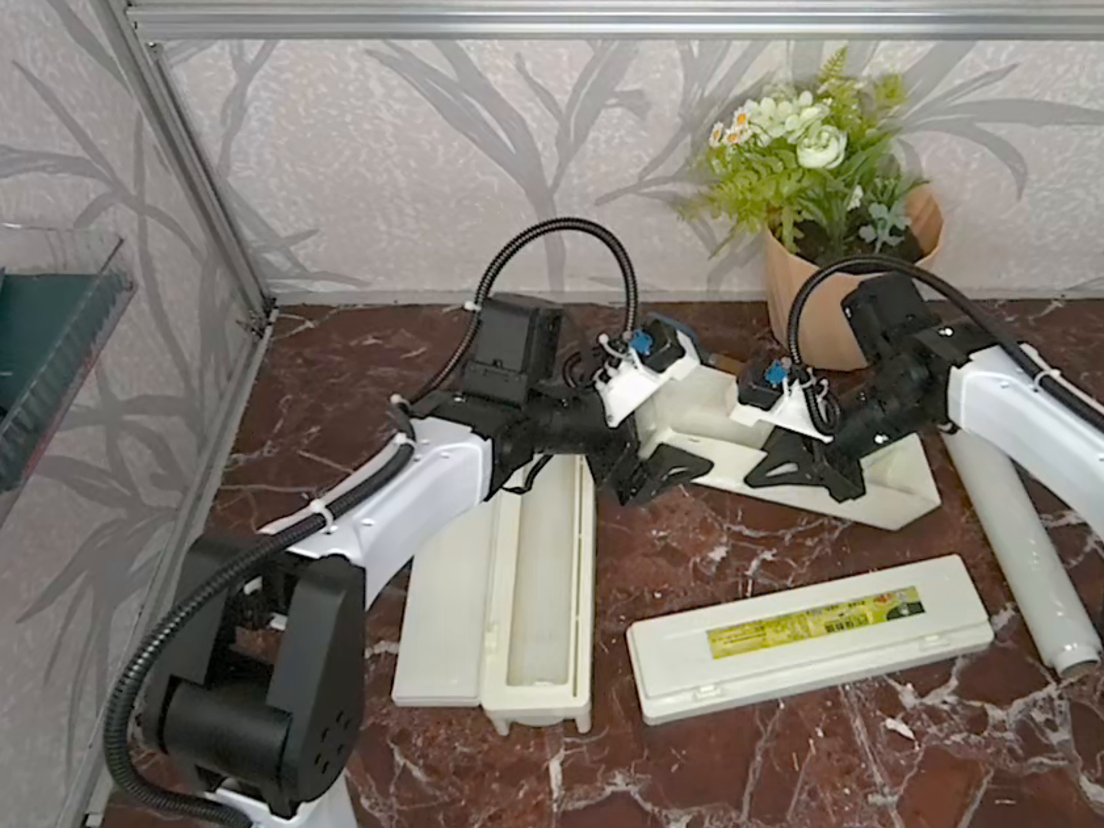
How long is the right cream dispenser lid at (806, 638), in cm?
34.4
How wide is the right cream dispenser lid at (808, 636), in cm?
9.2
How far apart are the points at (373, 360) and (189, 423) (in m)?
0.217
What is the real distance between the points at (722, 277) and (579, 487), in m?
0.407
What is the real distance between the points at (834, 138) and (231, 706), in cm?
72.0
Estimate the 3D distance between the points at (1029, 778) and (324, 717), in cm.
64.2
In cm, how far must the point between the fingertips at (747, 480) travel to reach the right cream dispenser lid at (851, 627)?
17.5
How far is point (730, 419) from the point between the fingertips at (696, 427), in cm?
8.4
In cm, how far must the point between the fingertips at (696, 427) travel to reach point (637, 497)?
10.4
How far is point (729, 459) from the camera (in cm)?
85.8
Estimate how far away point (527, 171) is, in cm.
112.5
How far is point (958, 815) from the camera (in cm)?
84.0
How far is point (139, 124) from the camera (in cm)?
101.9
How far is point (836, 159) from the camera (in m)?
0.938
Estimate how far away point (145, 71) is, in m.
0.981
